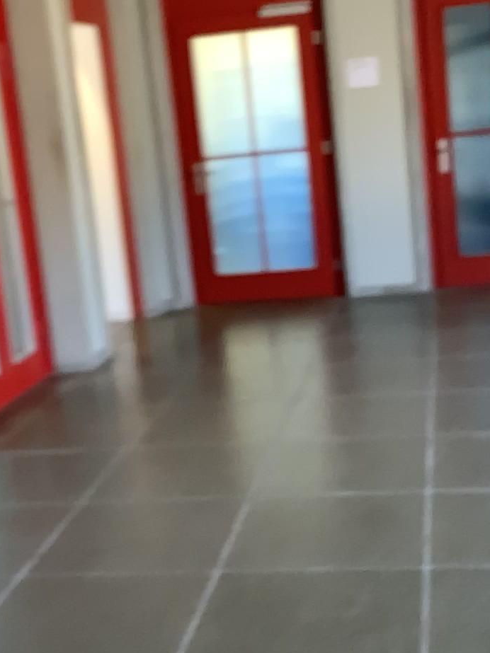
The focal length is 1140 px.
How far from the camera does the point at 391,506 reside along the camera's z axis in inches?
164

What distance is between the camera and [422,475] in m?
4.46

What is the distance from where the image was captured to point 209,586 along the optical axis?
366 centimetres

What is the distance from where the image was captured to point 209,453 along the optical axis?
16.4 ft

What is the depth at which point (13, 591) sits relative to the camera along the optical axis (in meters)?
3.76
